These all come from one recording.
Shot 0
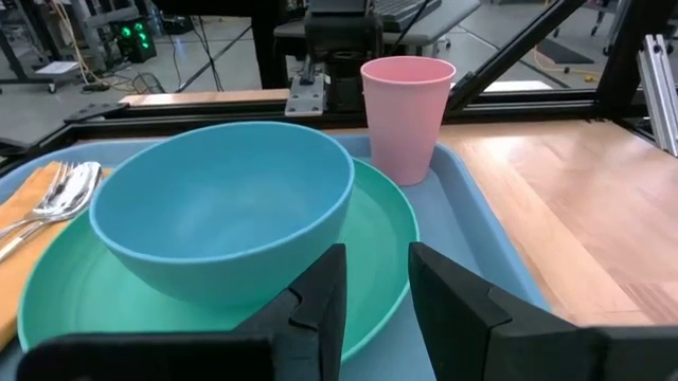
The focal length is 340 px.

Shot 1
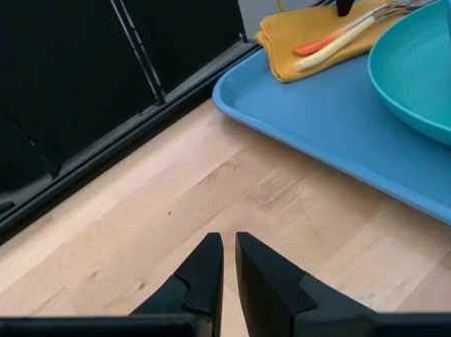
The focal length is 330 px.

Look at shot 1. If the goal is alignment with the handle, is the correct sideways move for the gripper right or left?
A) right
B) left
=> A)
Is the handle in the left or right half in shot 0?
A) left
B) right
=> A)
